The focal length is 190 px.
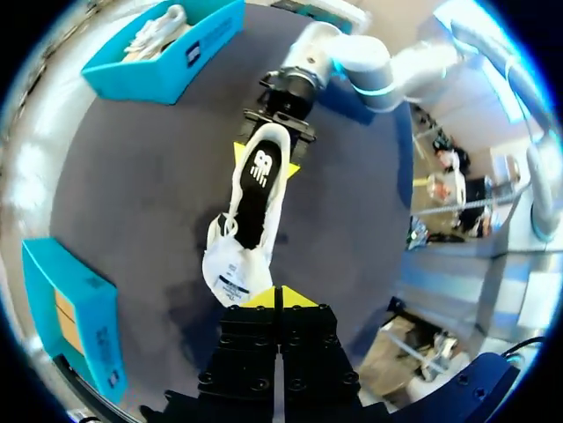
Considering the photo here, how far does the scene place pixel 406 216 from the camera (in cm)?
41.6

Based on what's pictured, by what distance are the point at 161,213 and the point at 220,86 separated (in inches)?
11.88

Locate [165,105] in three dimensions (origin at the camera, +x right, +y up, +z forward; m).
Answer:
(-0.253, 0.245, 0.301)

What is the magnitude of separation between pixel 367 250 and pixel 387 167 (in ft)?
0.72

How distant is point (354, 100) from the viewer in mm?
410

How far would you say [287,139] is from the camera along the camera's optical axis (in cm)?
24.1

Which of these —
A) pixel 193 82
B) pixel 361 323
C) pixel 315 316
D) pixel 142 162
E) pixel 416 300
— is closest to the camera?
pixel 315 316

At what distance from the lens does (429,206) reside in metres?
1.46

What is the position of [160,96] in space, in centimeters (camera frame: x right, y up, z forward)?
(-25.3, 25.3, 27.3)

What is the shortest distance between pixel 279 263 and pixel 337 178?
20.9cm

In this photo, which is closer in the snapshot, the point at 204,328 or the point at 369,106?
the point at 204,328

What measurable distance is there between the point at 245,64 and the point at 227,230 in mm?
413

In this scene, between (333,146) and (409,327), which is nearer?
(333,146)

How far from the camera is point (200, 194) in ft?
1.03

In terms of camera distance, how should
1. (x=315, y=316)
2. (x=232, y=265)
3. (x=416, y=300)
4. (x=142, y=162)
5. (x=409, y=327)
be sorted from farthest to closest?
(x=409, y=327) > (x=416, y=300) > (x=142, y=162) > (x=232, y=265) > (x=315, y=316)

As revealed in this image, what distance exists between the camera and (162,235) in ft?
0.96

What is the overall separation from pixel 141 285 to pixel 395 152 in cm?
68.8

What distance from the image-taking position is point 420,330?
4.167 ft

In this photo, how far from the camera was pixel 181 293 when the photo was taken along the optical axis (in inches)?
11.52

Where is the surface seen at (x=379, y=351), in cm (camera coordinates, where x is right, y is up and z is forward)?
(95.3, -129.0, 123.5)

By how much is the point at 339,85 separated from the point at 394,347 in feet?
7.17

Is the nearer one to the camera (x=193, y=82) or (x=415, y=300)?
(x=193, y=82)

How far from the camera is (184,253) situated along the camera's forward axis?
300 millimetres
